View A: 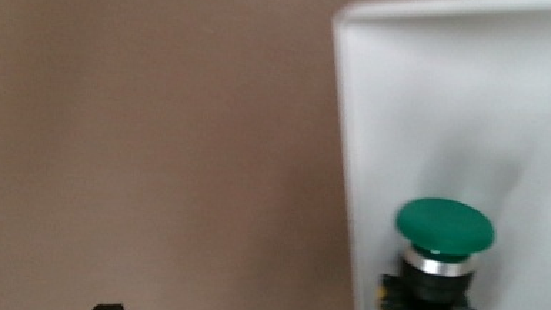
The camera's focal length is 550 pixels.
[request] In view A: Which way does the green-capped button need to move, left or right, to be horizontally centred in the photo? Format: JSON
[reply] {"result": "left"}
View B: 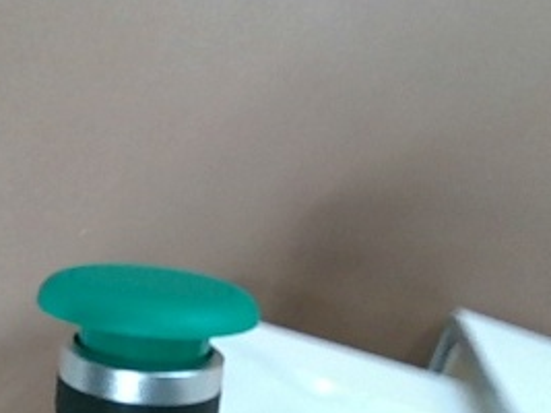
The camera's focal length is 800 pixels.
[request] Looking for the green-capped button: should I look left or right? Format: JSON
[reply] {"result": "left"}
